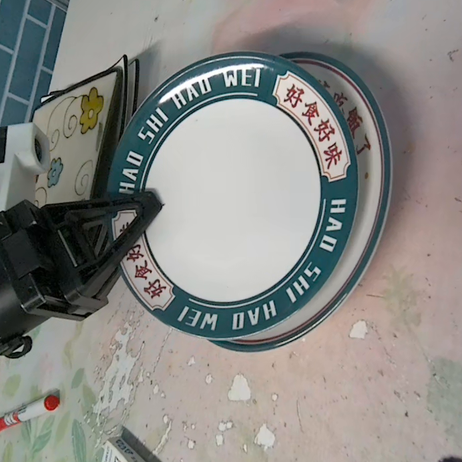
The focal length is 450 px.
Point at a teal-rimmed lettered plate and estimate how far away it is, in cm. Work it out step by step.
Location: (237, 140)
Edge pixels: (212, 57), (258, 333)
Span in the image = sqrt((258 - 212)^2 + (333 - 57)^2) = 280 px
Physical span ≈ 17.4 cm
Depth = focal length * physical span / span in the image = 450 * 17.4 / 280 = 28.0 cm
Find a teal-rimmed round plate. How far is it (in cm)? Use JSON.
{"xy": [366, 227], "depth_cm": 25.6}
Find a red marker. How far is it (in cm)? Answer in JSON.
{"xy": [51, 402], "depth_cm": 49.2}
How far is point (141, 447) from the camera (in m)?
0.39
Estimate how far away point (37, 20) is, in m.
0.75
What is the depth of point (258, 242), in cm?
29.1
